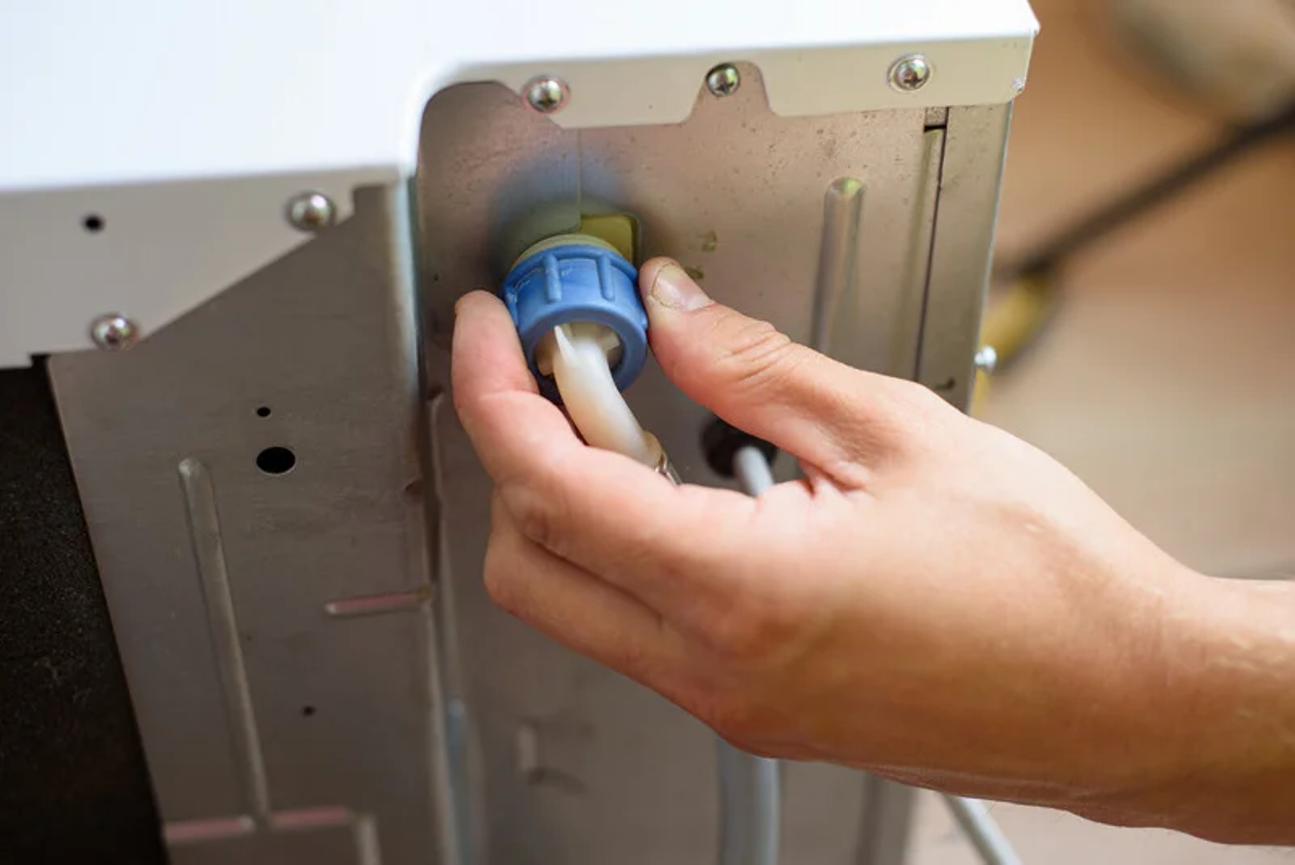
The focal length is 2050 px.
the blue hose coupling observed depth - 412 millimetres.
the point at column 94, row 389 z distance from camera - 408 millimetres.
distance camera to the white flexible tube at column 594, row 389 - 411 millimetres.
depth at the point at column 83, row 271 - 378 millimetres.
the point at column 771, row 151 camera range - 427 millimetres.
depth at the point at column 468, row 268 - 436 millimetres.
